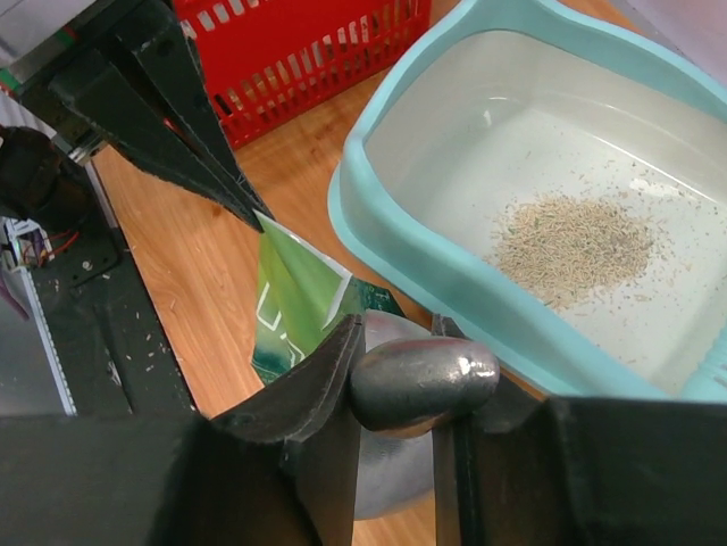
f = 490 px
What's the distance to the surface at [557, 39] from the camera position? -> 19.2 inches
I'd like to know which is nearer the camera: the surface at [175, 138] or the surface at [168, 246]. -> the surface at [175, 138]
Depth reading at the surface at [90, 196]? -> 24.8 inches
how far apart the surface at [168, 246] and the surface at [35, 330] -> 7.1 inches
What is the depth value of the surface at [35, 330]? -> 23.5 inches
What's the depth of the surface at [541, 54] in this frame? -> 20.8 inches
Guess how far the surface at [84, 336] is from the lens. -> 23.0 inches
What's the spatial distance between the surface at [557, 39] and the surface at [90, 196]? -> 22.8 inches
